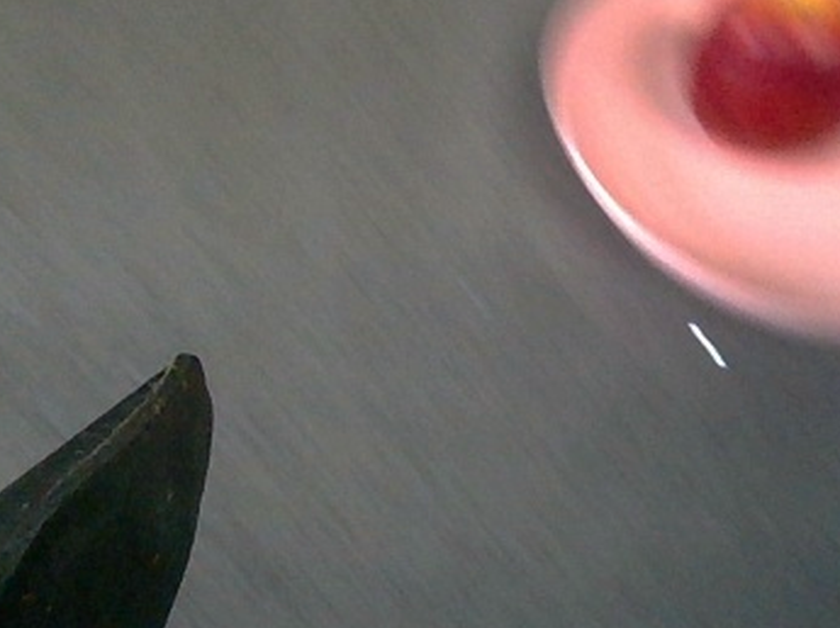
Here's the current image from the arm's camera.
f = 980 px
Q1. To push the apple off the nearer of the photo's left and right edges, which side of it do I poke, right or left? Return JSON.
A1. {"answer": "left"}

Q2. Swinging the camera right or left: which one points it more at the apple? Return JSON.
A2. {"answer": "right"}

